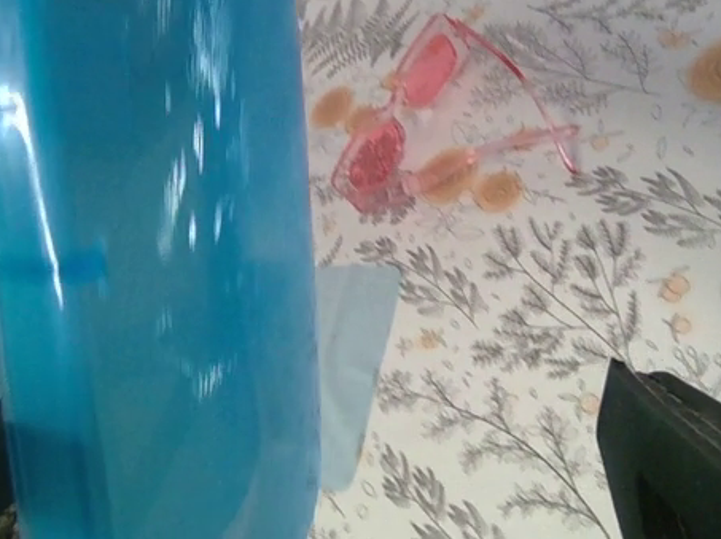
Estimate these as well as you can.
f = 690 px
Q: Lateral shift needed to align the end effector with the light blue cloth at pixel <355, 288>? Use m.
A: 0.002 metres to the right
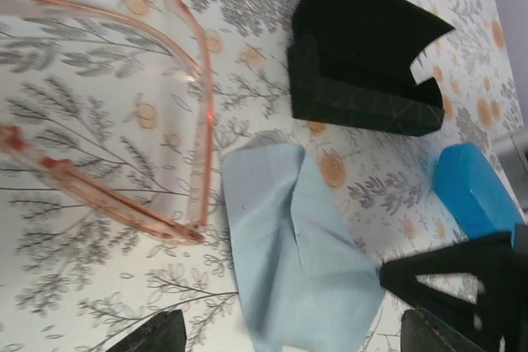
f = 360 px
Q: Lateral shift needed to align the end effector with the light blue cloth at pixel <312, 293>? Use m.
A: 0.014 metres to the right
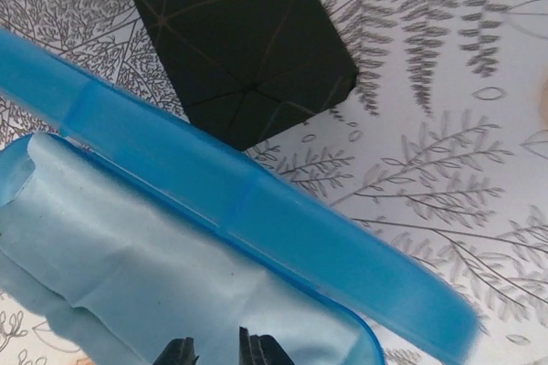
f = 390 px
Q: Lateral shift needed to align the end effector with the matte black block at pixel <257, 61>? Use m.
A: 0.008 metres to the right
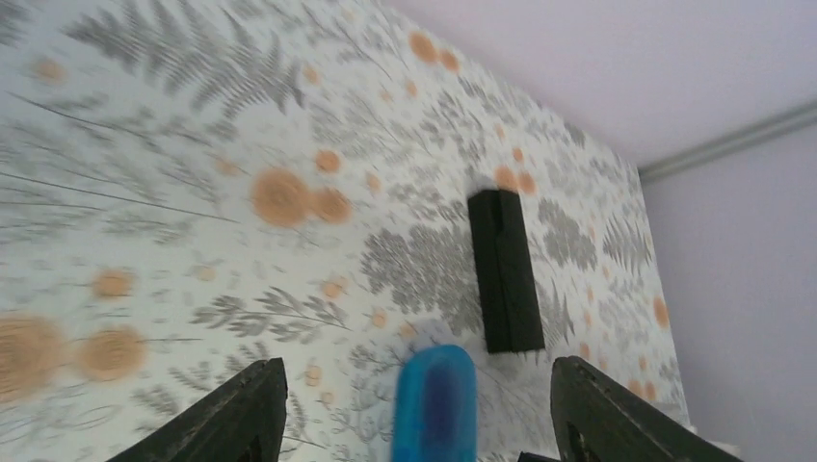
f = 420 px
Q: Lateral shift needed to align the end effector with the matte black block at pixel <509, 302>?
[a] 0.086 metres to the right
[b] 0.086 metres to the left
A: [a]
